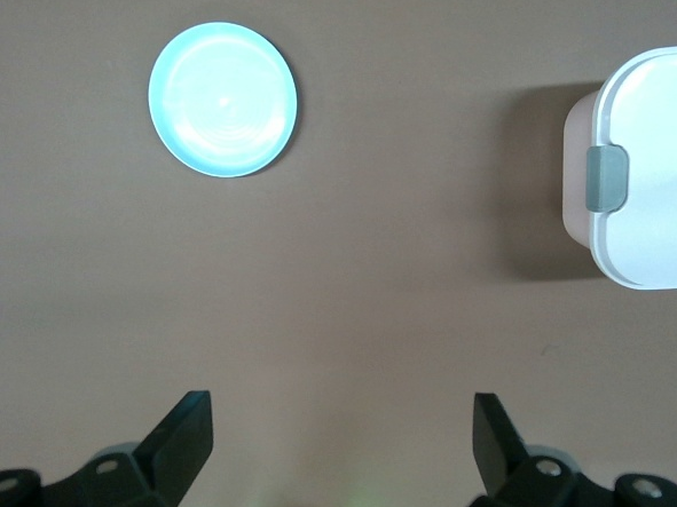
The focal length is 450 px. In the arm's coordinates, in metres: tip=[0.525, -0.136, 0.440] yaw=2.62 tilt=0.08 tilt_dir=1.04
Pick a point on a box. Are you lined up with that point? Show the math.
Box: at (664, 165)
Going straight down, the gripper lands at: (362, 241)
Gap right in the image ≈ 0.300 m
Gap up in the image ≈ 0.094 m
Image right, in the arm's axes = (cos(yaw), sin(yaw)) = (cos(2.62), sin(2.62)) = (-0.867, 0.498)
Image up, in the arm's axes = (-sin(yaw), cos(yaw)) = (-0.498, -0.867)
Move = gap right × image right + gap up × image up = 0.300 × (-0.867, 0.498) + 0.094 × (-0.498, -0.867) = (-0.307, 0.068) m
Goal = tip + move = (0.525, -0.136) + (-0.307, 0.068) = (0.218, -0.068) m
Length of the move = √((-0.307)² + 0.068²) = 0.314 m
Lined up (within 0.02 m)? 0.314 ≥ 0.02, so no
